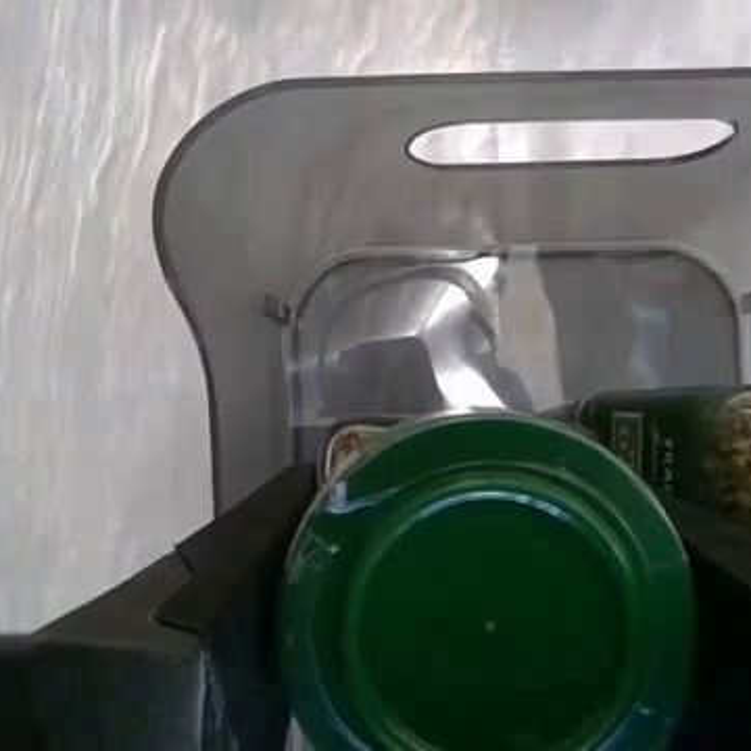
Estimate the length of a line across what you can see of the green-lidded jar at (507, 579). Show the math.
True size ≈ 4.2 cm
Edge pixels: (282, 579), (691, 579)
Size in the image = 691 − 282 = 409 px
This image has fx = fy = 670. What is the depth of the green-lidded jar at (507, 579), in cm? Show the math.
Distance = focal length × true size / size in the image = 670 × 4.2 / 409 = 6.9 cm
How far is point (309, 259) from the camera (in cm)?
17.8
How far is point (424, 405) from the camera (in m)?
0.182
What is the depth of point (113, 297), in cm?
18.5
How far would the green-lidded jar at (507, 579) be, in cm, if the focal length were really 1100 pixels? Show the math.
Distance = focal length × true size / size in the image = 1100 × 4.2 / 409 = 11.3 cm
